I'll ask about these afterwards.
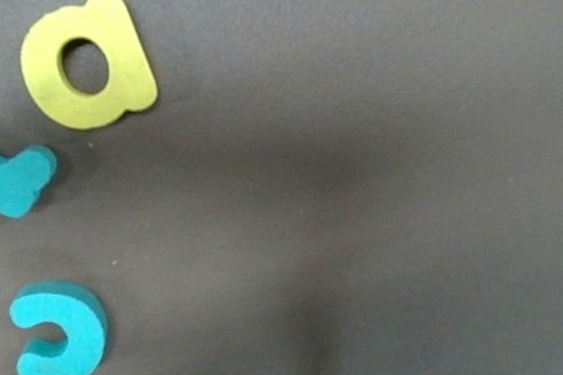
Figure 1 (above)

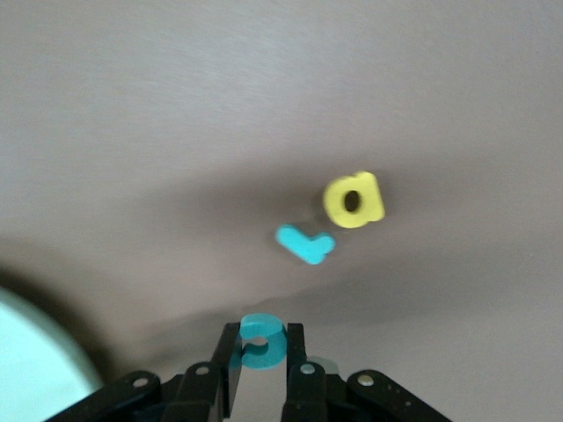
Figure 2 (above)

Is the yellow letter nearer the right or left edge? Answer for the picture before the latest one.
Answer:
left
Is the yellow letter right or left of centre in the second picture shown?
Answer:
right
